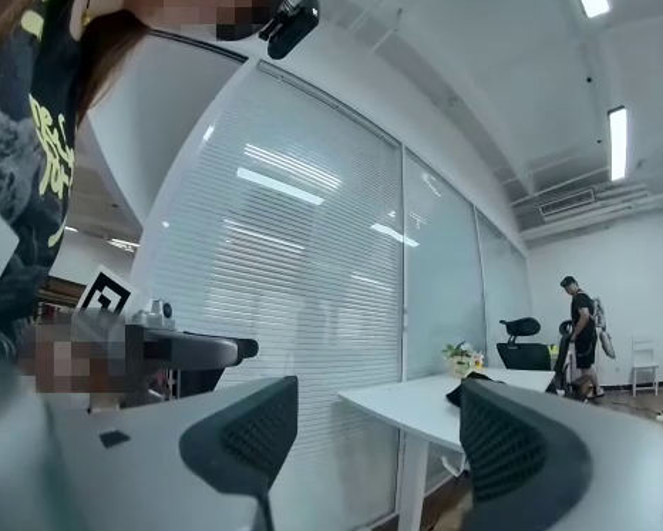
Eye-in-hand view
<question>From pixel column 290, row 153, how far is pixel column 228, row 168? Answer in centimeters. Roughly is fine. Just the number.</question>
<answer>30</answer>
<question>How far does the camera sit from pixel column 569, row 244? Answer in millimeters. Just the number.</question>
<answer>2203</answer>
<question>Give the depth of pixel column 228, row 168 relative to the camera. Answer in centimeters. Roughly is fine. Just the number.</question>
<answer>81</answer>
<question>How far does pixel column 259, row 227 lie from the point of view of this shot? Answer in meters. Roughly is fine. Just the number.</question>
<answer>0.83</answer>
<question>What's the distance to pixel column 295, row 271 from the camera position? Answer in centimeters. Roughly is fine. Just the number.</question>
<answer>85</answer>
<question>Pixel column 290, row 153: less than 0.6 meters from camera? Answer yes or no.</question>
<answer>no</answer>
